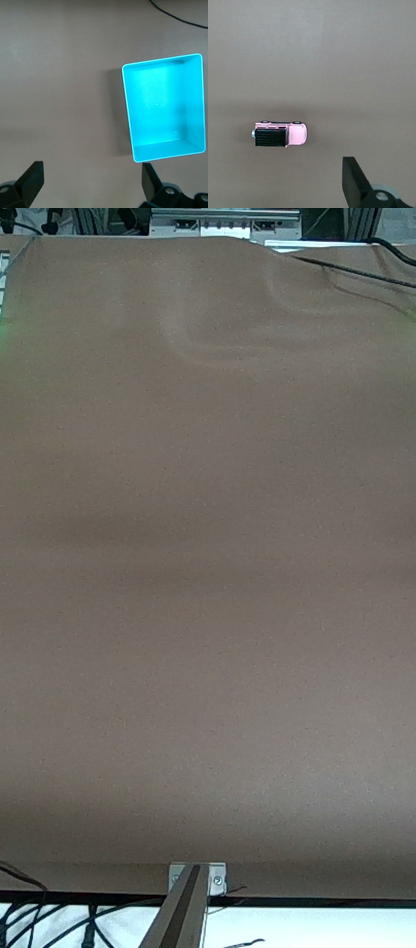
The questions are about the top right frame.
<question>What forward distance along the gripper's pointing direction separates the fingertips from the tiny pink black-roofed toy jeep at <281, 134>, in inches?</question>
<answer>Around 14.7in to go.</answer>
